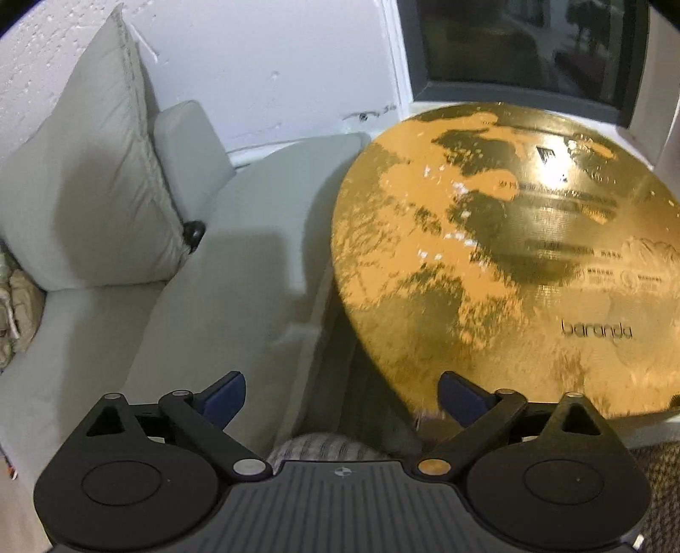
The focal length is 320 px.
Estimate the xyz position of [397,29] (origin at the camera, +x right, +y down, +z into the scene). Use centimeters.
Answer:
(8.5, -43.6, 37.3)

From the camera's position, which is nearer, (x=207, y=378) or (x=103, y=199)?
(x=207, y=378)

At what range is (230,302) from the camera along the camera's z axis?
12.29 inches

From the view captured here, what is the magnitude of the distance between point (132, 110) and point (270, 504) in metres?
0.49

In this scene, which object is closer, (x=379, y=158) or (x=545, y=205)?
(x=545, y=205)

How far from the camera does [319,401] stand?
0.28 metres

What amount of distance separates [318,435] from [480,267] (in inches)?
6.88

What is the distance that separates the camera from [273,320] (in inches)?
11.45

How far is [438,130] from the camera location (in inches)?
9.98

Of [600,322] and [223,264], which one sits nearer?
[600,322]

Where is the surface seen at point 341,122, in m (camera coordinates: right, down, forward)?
(-0.006, -0.292, 0.474)

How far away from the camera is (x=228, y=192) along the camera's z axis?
44.4cm

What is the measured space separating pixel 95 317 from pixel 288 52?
595 millimetres

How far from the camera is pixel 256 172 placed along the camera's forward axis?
1.437ft

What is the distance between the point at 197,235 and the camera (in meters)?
0.43

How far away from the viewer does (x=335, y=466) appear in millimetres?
61

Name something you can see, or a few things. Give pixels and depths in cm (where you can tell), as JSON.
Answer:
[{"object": "grey sofa", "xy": [238, 255], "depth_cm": 34.6}, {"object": "cushion", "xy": [81, 183]}]

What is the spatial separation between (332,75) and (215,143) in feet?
0.86
